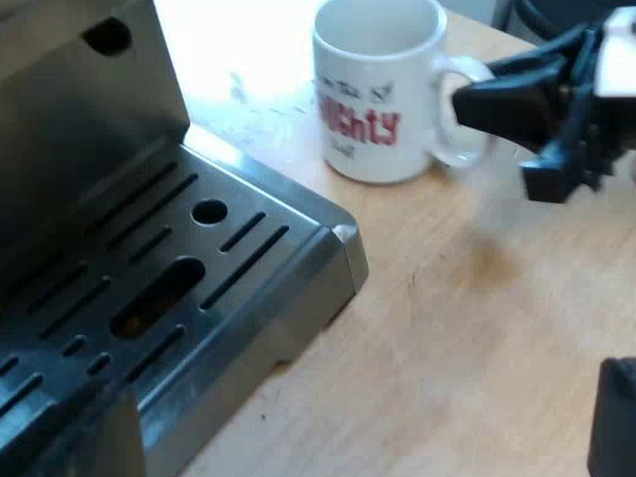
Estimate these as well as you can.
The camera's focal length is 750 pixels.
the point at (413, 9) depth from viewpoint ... 46.2 cm
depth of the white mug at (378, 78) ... 42.0 cm
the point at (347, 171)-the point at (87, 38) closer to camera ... the point at (87, 38)
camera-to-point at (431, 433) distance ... 37.8 cm
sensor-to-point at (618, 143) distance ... 37.1 cm
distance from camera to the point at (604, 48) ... 35.3 cm
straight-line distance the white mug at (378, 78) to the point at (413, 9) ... 7.0 cm
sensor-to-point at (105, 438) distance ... 10.3 cm
